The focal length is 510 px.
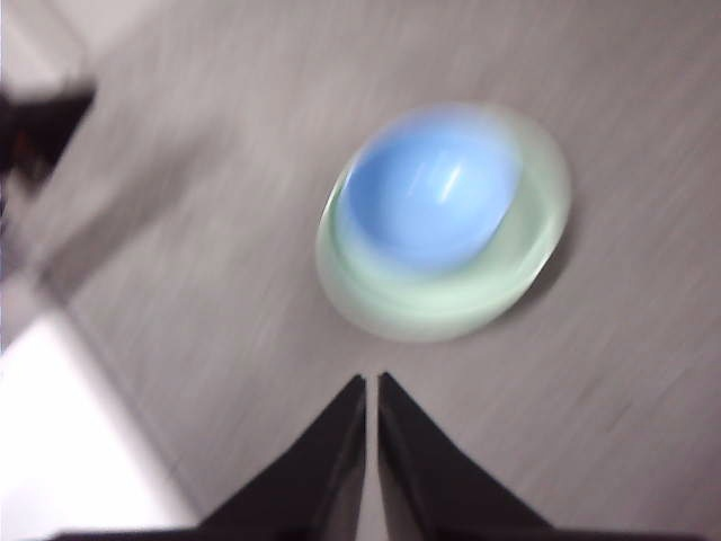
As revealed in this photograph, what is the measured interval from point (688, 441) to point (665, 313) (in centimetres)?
8.9

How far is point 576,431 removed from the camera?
1.133 ft

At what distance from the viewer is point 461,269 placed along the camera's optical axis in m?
0.415

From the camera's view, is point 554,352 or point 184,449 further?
point 184,449

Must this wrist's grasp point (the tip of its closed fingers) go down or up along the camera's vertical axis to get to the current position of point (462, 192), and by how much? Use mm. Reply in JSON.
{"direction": "up", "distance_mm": 98}

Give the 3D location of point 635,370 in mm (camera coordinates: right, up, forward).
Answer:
(185, -70, 355)

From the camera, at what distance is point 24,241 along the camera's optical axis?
1.863ft

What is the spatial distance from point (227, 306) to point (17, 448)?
213mm

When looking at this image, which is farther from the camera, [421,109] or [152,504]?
[421,109]

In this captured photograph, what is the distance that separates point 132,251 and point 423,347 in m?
0.320

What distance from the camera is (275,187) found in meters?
0.522

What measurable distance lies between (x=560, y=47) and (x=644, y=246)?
0.248m

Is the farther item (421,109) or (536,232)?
(421,109)

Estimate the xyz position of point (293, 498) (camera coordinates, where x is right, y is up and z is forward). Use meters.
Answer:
(-0.011, -0.033, 0.073)

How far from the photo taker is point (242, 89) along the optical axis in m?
0.614

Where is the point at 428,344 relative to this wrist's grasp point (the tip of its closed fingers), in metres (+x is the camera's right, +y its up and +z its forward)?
(0.046, -0.030, 0.277)

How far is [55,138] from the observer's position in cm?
41.2

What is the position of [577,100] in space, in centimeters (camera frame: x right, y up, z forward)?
(20.0, 16.2, 49.1)

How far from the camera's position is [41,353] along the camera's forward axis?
1.587 feet

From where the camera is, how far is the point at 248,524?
0.067 meters

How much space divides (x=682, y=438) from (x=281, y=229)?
1.192 ft

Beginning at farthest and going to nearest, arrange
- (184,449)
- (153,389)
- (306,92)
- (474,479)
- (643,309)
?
(306,92)
(153,389)
(184,449)
(643,309)
(474,479)

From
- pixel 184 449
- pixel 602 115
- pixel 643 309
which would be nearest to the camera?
pixel 643 309

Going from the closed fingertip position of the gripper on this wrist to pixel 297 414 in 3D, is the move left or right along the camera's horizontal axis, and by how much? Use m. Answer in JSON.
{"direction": "left", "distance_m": 0.057}

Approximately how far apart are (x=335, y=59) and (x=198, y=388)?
0.402m

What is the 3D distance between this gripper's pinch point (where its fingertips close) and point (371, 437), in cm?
26.9

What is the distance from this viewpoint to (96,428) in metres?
0.429
